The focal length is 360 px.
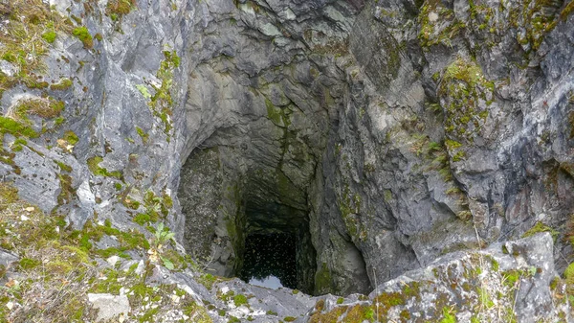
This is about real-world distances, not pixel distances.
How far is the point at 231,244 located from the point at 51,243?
11.0 m

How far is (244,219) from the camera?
17797 millimetres

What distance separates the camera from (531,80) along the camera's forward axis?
6.93m

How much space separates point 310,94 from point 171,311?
10204 mm

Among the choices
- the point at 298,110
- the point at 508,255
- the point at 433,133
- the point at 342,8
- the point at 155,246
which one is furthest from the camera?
the point at 298,110

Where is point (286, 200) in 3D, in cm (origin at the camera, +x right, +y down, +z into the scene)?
(-2, 183, 1702)

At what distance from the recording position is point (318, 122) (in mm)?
14047

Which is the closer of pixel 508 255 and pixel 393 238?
pixel 508 255

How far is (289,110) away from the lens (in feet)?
46.8

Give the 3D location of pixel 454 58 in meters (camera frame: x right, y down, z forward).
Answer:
(3.78, -2.31, 8.22)

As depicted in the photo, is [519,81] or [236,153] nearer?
[519,81]

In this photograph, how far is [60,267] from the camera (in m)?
4.29

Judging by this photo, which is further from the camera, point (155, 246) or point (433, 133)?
point (433, 133)

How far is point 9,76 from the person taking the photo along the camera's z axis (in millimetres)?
5160

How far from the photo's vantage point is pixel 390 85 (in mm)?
10141

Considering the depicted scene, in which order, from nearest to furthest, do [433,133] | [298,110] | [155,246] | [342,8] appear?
1. [155,246]
2. [433,133]
3. [342,8]
4. [298,110]

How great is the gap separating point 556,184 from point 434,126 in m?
3.27

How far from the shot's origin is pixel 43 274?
13.7 feet

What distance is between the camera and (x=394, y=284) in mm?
4434

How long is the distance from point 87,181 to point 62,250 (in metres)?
1.75

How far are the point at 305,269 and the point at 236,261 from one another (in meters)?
3.08

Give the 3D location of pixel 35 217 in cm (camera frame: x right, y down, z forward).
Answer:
(-322, 71, 468)

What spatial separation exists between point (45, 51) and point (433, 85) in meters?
7.87
